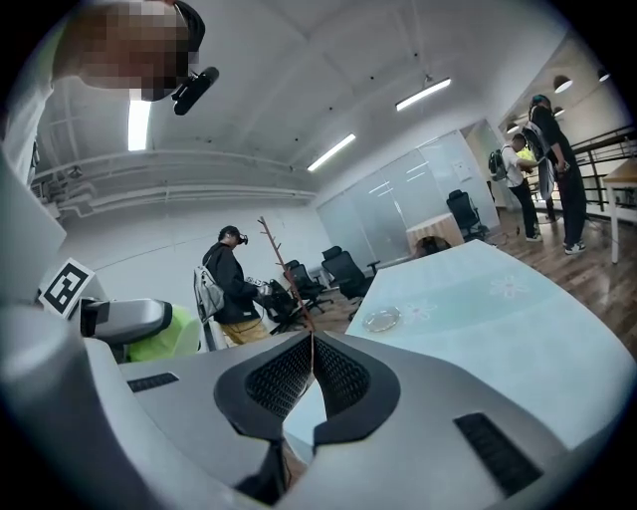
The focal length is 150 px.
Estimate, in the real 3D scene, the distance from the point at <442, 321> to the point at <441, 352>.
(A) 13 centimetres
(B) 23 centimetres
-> A
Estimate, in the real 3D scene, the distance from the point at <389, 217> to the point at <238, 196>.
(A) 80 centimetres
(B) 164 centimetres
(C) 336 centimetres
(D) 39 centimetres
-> C
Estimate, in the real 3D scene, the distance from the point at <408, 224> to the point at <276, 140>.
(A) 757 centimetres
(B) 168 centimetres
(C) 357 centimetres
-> C
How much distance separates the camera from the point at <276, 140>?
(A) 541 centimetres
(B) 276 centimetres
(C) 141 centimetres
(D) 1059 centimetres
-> B
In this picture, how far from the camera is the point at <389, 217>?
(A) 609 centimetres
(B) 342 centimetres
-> B
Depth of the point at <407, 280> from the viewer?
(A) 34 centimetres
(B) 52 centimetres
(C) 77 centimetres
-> C
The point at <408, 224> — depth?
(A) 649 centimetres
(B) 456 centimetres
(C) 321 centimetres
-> C
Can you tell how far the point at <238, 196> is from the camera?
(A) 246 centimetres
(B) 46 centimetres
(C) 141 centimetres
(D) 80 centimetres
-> A
